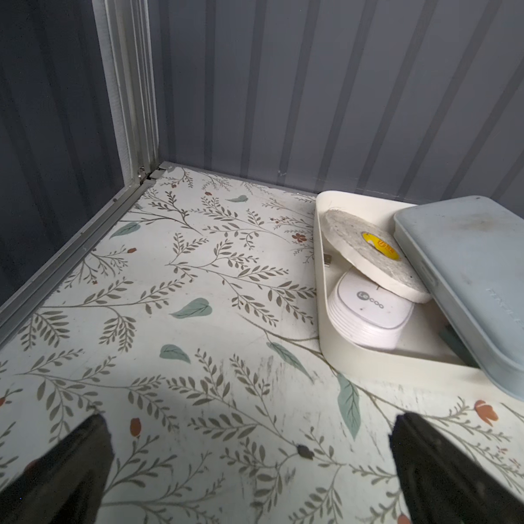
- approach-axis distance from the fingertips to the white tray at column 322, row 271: 5.3 inches
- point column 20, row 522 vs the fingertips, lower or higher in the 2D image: lower
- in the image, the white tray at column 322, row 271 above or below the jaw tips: above
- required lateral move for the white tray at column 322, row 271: right
